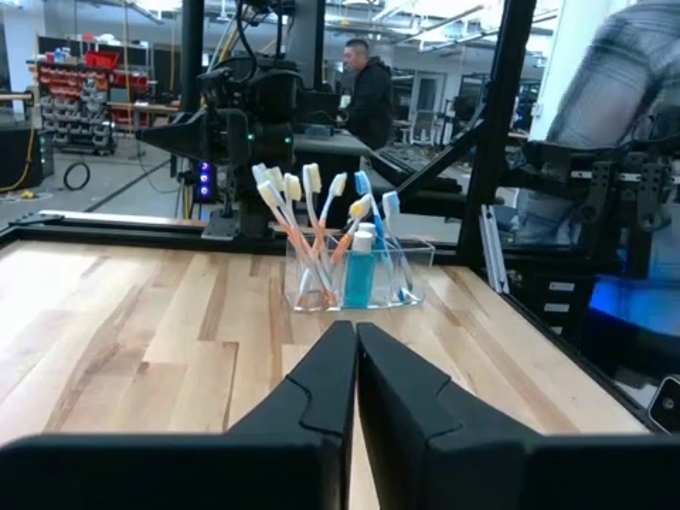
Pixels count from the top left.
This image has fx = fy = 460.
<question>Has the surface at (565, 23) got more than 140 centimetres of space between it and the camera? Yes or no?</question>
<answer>yes</answer>
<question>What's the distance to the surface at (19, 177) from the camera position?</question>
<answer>309.1 centimetres</answer>
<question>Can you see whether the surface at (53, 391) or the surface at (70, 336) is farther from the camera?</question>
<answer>the surface at (70, 336)</answer>
